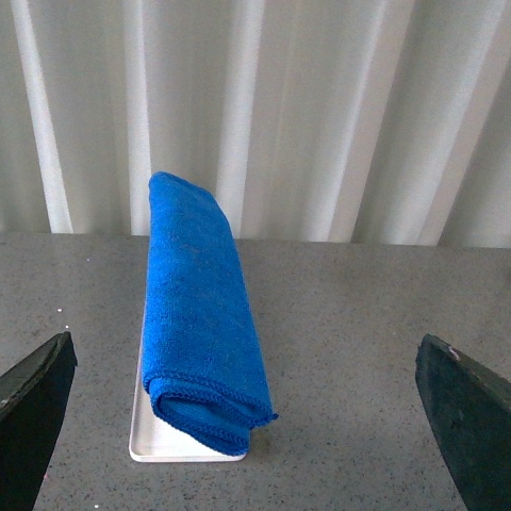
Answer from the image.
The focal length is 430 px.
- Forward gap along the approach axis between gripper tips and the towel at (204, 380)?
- It's 4.6 in.
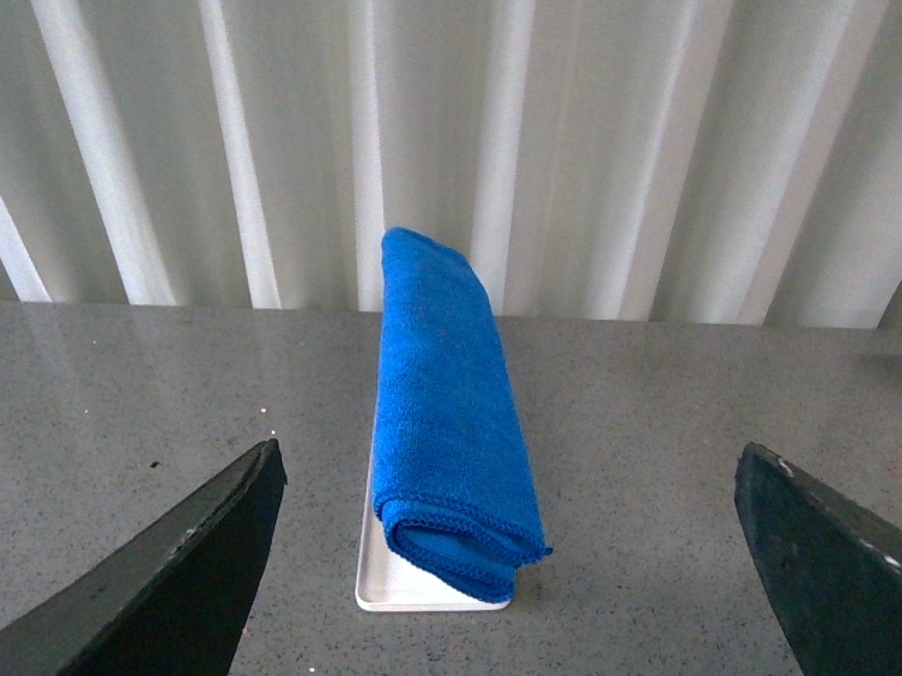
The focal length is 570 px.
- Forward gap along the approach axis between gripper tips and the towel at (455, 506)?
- It's 4.6 in.
